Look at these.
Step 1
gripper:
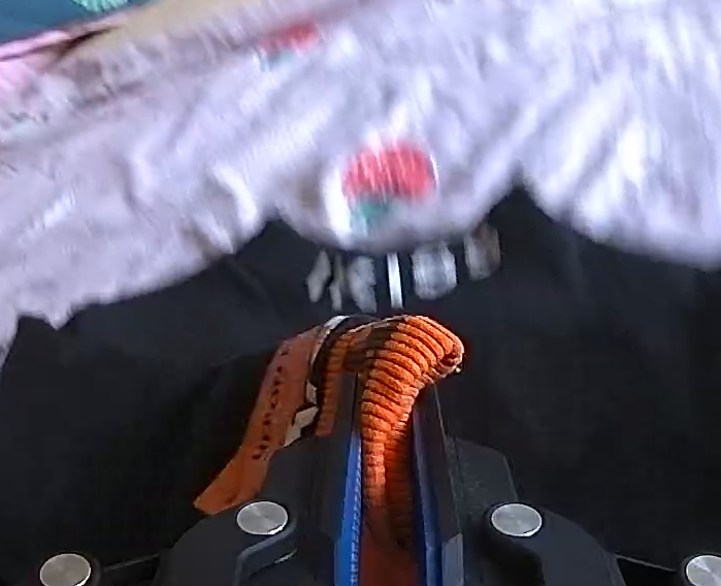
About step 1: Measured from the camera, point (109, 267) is 16 inches away.
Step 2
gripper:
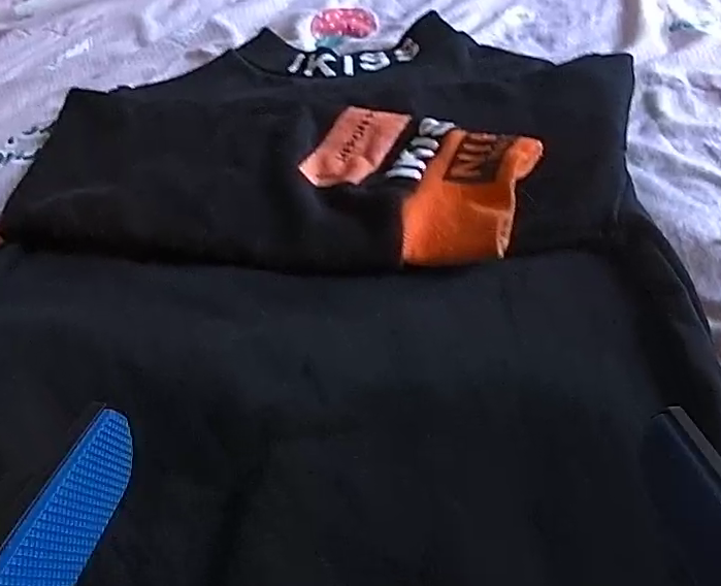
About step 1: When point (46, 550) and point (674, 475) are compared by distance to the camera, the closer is point (674, 475).
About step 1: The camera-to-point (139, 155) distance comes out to 19 inches.
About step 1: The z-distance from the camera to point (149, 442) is 10 inches.
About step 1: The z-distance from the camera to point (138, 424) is 11 inches.
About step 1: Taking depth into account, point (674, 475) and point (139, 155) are 17 inches apart.
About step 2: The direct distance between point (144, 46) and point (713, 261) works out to 20 inches.
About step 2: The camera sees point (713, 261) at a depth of 10 inches.
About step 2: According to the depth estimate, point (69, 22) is 24 inches from the camera.
